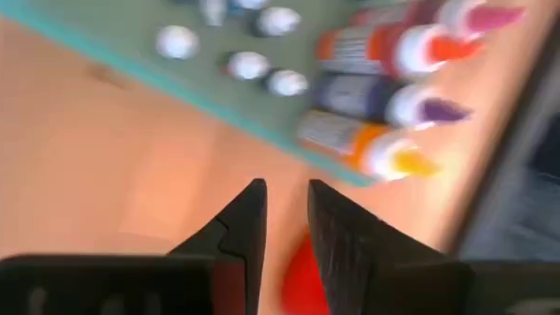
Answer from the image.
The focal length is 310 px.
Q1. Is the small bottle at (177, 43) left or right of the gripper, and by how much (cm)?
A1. left 6.4

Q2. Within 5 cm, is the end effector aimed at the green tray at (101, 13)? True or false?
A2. false

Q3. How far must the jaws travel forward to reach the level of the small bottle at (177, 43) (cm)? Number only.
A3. 11.3

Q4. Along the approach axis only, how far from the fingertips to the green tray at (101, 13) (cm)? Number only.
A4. 9.9

